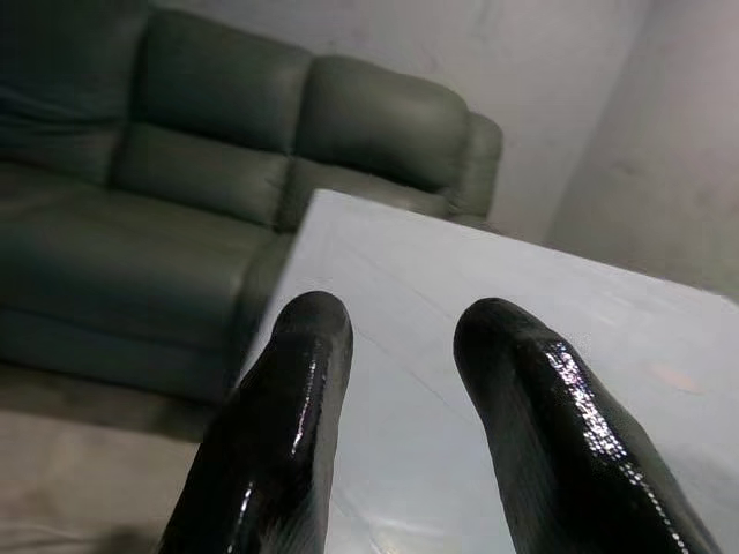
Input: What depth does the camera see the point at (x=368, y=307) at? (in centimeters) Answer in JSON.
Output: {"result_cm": 40.9}
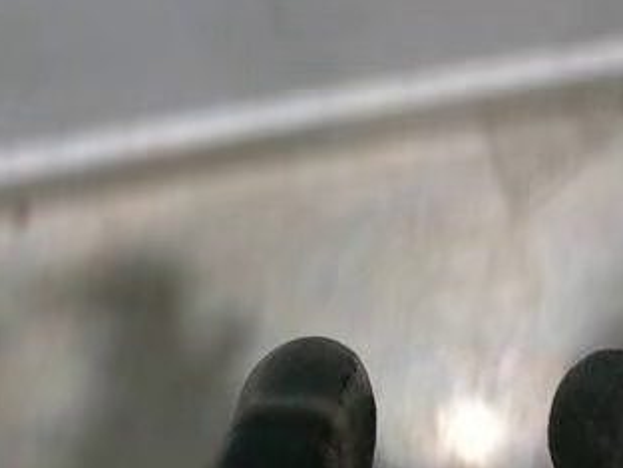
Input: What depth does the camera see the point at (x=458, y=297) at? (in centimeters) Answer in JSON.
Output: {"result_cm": 64.7}
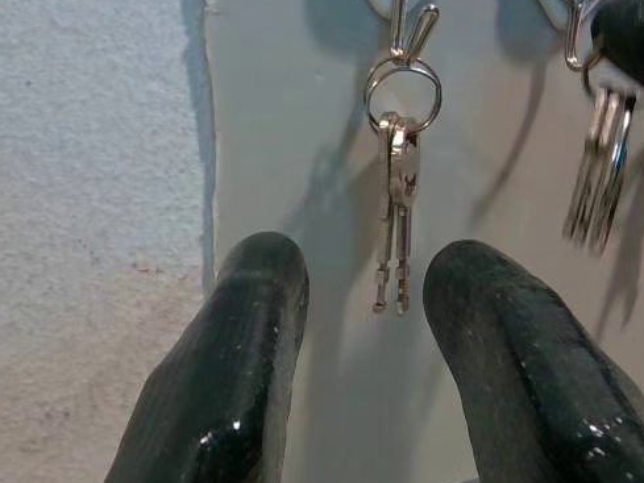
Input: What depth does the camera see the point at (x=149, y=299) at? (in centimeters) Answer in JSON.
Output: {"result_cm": 15.5}
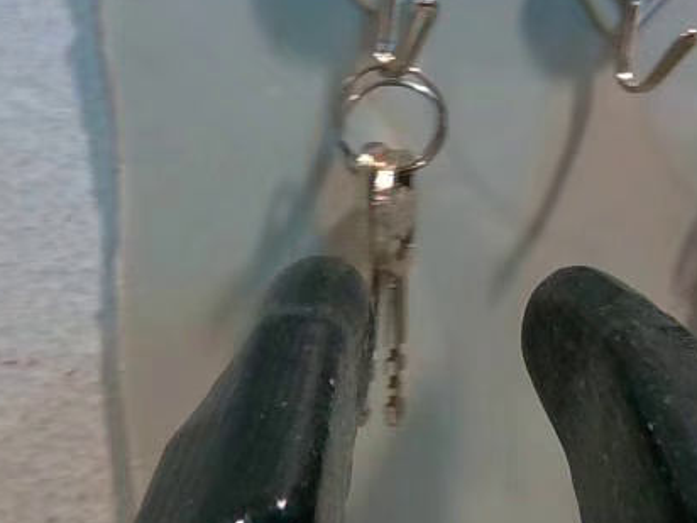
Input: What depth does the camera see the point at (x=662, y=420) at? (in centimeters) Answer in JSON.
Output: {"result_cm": 6.2}
